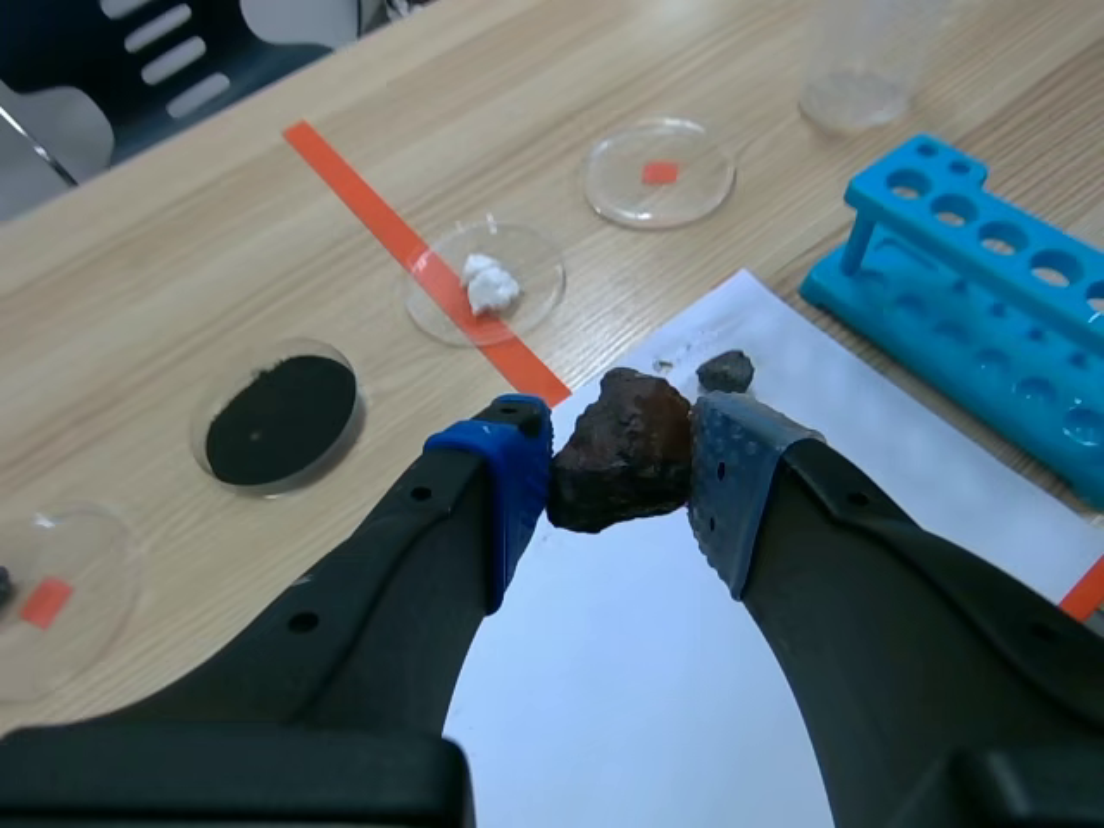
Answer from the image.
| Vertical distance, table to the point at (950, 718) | 190 mm. |
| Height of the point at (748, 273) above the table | 0 mm. |
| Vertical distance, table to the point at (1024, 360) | 16 mm. |
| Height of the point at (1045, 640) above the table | 199 mm. |
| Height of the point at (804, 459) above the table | 176 mm. |
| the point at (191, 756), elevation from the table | 225 mm. |
